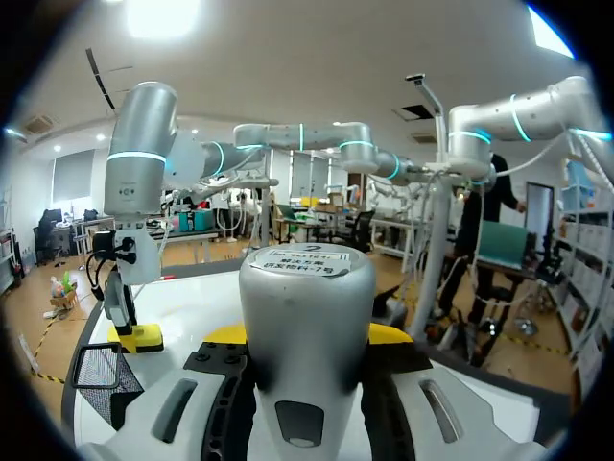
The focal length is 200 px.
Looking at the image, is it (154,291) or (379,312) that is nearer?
(154,291)

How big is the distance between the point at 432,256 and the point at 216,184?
158.6 centimetres

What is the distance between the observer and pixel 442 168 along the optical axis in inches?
28.25

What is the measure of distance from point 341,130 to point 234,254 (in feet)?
10.08

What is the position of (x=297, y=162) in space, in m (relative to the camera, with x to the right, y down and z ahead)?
(-0.369, -1.958, 5.059)

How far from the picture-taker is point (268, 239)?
2.41 meters

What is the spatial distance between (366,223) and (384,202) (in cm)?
181.3

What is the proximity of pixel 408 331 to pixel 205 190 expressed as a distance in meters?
1.80

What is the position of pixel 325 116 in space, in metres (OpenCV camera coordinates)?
(0.258, -2.284, 3.349)

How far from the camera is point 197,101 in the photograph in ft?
7.82

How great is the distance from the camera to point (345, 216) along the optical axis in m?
4.58

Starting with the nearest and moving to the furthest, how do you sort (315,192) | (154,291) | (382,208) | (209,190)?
(154,291), (209,190), (382,208), (315,192)

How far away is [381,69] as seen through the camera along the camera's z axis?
1.67 m

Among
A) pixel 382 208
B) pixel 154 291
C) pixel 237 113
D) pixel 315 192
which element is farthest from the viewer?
pixel 315 192

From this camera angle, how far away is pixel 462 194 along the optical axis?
77.6 cm

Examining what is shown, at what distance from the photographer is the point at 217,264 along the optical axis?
730mm

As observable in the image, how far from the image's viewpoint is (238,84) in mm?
2120

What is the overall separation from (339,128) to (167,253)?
3773 millimetres

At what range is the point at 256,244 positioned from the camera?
8.381ft

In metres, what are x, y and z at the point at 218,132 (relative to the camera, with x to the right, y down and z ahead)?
(-2.091, -2.358, 3.748)

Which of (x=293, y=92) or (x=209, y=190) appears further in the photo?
(x=293, y=92)

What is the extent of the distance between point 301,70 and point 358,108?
4.320ft

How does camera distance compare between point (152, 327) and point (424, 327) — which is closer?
point (152, 327)
